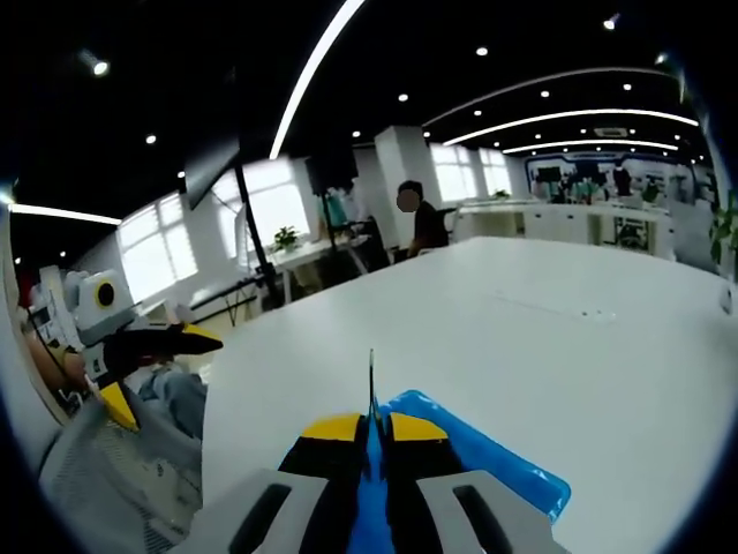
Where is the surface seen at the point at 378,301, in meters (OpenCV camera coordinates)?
(0.015, 0.014, 0.584)

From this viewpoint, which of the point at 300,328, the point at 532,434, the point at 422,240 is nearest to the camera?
the point at 532,434

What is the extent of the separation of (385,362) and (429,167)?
4.172m

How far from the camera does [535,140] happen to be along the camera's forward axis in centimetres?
406.1

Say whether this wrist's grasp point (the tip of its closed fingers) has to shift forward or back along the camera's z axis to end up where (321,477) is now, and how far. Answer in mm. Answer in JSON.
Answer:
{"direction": "back", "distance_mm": 71}

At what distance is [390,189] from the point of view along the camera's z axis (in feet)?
12.995

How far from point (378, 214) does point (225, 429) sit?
4609 millimetres

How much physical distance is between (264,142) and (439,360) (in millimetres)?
4244

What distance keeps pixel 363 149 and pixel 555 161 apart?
483.3 cm

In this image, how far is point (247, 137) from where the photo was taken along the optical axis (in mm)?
2740

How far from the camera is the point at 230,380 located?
1.234ft

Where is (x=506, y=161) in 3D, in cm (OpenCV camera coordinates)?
(379.5, -381.9, 534.8)

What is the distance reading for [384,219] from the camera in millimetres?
4561

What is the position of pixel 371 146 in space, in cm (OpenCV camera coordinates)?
(-1.1, -303.4, 426.1)

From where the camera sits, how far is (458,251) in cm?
88.9

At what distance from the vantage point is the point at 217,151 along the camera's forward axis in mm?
588

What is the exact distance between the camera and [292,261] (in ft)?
6.368

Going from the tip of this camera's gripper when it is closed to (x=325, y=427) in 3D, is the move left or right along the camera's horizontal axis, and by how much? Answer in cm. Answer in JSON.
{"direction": "left", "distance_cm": 2.2}

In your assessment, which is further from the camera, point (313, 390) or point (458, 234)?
point (458, 234)

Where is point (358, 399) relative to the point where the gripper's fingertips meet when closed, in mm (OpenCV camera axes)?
(-22, 68, 159)

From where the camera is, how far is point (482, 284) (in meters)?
0.536

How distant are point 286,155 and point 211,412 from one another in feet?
14.947

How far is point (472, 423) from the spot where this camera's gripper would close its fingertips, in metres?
0.144

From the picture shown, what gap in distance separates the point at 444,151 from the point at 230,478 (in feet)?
19.216

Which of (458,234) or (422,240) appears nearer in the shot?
(422,240)

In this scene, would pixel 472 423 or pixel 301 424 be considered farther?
pixel 301 424

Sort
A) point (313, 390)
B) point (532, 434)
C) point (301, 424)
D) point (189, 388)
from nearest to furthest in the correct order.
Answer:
point (532, 434)
point (301, 424)
point (313, 390)
point (189, 388)
